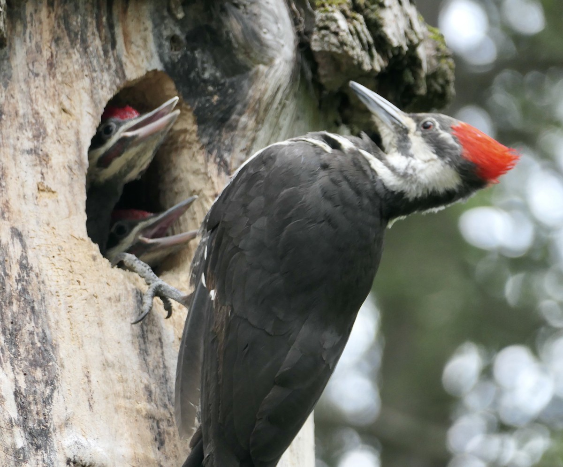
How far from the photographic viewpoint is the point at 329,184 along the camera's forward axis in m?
5.62

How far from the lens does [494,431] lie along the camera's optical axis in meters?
11.0

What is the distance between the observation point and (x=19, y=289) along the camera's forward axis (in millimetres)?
4914

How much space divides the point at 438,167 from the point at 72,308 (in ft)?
5.69

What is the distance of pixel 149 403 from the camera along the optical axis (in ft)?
17.0

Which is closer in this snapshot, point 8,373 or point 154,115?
point 8,373

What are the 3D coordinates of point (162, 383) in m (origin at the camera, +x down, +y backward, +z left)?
(0.53, -5.37, 0.43)

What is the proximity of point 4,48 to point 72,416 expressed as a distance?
1.54 meters

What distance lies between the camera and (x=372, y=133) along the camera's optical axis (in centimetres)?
779

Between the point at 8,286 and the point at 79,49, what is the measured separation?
142 cm

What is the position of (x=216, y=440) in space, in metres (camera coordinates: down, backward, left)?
(0.68, -4.97, 0.22)

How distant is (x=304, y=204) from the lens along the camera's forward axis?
5.53 meters

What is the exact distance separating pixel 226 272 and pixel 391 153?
3.58 feet

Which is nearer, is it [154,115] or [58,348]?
[58,348]

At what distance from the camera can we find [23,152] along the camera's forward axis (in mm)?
5430

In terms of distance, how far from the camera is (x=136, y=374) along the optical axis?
5258mm

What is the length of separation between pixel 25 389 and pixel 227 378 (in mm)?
812

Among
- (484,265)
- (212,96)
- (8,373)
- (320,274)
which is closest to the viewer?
(8,373)

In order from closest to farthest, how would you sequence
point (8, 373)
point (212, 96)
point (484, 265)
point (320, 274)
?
point (8, 373) < point (320, 274) < point (212, 96) < point (484, 265)

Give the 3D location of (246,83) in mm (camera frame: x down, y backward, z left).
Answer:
(-654, -6566, 153)

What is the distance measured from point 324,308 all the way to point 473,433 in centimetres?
593

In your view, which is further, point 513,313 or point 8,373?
point 513,313

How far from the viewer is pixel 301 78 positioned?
6930 millimetres
